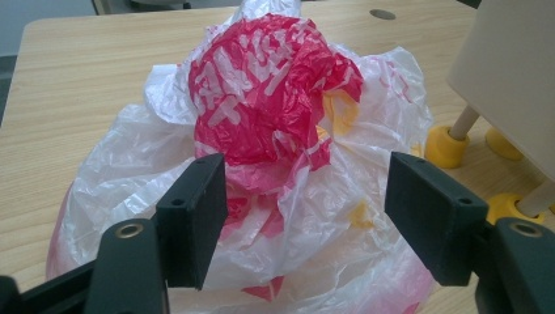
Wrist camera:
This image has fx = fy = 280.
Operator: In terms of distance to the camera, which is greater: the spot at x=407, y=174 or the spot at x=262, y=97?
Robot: Probably the spot at x=262, y=97.
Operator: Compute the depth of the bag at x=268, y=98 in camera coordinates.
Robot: Somewhere near 5.6 in.
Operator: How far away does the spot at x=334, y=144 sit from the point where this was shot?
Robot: The depth is 6.3 in.
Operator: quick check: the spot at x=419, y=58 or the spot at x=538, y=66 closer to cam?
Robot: The spot at x=538, y=66, it seems.
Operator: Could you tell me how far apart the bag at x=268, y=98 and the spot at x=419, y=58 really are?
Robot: Around 14.1 in.
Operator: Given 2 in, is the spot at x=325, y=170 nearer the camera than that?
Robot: No
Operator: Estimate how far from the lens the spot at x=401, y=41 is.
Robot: 17.4 in, roughly.
